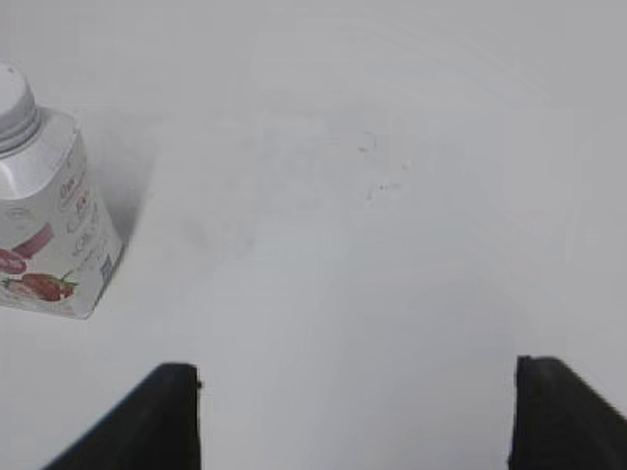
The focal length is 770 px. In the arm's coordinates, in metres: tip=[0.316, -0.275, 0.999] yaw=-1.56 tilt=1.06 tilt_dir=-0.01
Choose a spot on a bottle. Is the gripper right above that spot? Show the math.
Bottle: pixel (22, 227)
Spot straight below the gripper: below the picture
Gap right in the picture ≈ -0.131 m
Gap up in the picture ≈ 0.153 m
Picture right, in the arm's axes = (cos(yaw), sin(yaw)) = (cos(-1.56), sin(-1.56)) = (0.011, -1.000)
Picture up, in the arm's axes = (-sin(yaw), cos(yaw)) = (1.000, 0.011)
Move = gap right × picture right + gap up × picture up = -0.131 × (0.011, -1.000) + 0.153 × (1.000, 0.011) = (0.152, 0.133) m
Goal = tip + move = (0.316, -0.275) + (0.152, 0.133) = (0.468, -0.142) m
Length of the move = √(0.152² + 0.133²) = 0.202 m
Lined up (within 0.02 m)? 0.202 ≥ 0.02, so no
